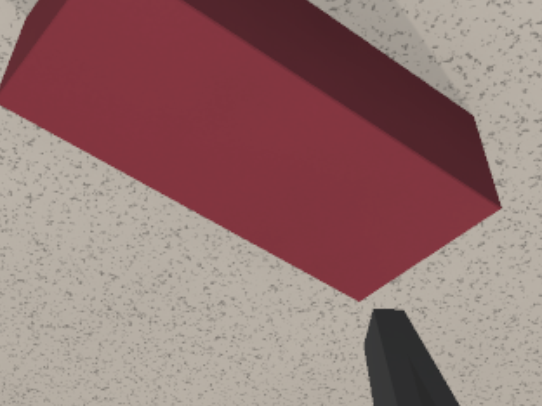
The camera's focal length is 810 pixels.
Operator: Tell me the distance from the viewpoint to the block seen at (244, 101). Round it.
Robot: Roughly 0.14 m.
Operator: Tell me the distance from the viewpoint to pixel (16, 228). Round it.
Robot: Roughly 0.21 m.
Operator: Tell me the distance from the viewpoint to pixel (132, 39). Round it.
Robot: Roughly 0.13 m.
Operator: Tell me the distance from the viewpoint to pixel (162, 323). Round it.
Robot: Roughly 0.24 m.
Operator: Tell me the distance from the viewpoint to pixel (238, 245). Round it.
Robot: Roughly 0.21 m.
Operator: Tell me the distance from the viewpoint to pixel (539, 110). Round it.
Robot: Roughly 0.18 m.
